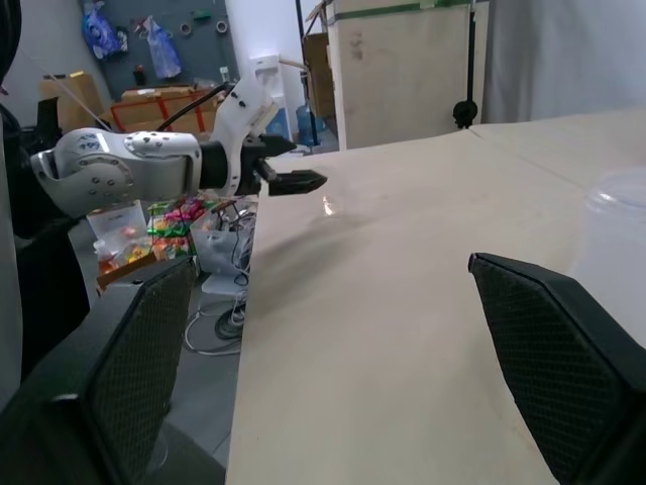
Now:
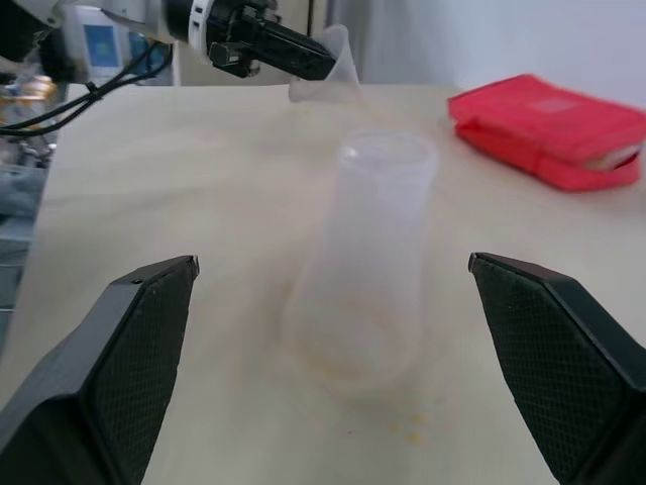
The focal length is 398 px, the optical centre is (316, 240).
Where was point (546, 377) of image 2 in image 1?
on the gripper
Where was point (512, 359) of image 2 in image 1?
on the gripper
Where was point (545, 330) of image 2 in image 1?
on the gripper
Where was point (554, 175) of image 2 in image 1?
out of view
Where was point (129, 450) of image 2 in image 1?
on the gripper
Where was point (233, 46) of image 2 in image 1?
moved
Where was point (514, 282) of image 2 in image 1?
on the gripper
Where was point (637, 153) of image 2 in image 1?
out of view
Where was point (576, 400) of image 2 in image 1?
on the gripper
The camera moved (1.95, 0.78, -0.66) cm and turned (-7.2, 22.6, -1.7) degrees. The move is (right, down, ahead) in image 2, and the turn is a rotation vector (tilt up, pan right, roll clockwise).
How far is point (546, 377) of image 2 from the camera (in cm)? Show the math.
Match in image 1: it moves with the camera, so can't triangulate
Estimated depth ≈ 7.0 cm
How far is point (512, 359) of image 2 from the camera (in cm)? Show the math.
Match in image 1: it moves with the camera, so can't triangulate
Estimated depth ≈ 8.2 cm
